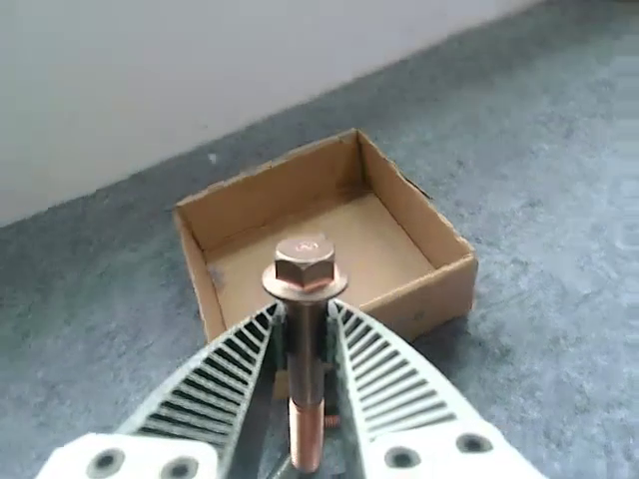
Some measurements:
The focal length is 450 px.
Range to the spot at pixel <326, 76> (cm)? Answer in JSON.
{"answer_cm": 47.9}
